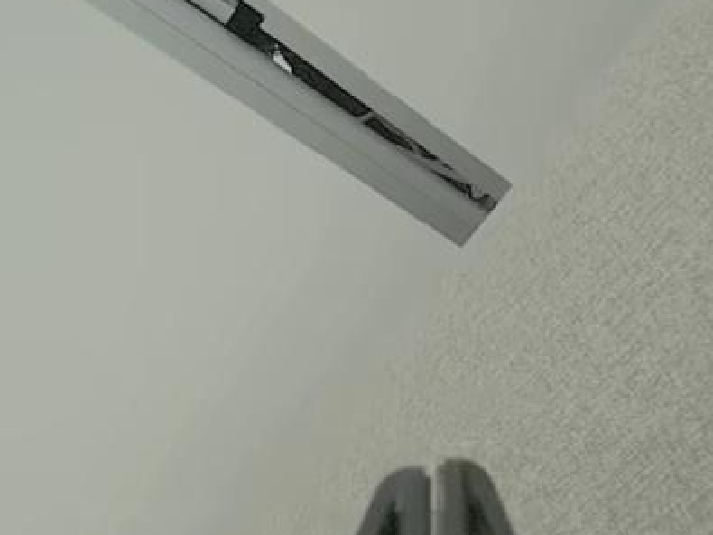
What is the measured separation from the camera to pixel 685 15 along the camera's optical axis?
0.360m

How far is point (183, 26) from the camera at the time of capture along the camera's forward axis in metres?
0.676

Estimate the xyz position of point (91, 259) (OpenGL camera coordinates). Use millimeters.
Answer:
(-214, 5, -740)

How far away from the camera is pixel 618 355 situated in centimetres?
25.1

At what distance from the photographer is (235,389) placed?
0.789 m

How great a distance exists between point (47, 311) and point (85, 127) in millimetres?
160

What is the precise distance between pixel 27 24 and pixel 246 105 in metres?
0.157

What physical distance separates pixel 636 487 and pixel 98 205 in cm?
58.7

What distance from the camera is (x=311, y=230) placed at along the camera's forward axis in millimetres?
736

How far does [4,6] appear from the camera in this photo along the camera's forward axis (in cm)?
66.7

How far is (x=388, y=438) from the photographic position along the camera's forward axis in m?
0.359

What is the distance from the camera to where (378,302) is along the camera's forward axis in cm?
76.1

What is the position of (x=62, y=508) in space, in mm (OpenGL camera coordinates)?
(-280, -226, -834)

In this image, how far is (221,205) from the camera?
726 mm

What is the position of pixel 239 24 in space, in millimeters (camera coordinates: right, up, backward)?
(-85, 172, -685)

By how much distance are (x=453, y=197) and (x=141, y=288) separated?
0.266m

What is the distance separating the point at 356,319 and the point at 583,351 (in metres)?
0.505
